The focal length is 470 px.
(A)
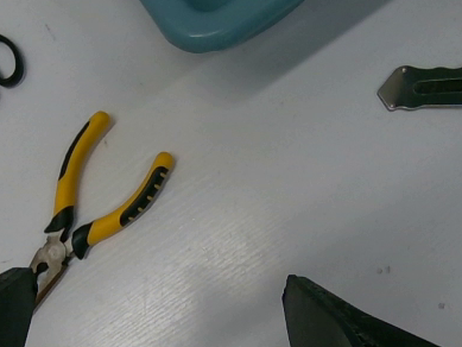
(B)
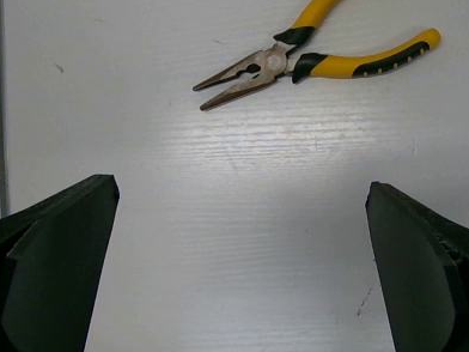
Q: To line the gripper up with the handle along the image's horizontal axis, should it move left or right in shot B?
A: right
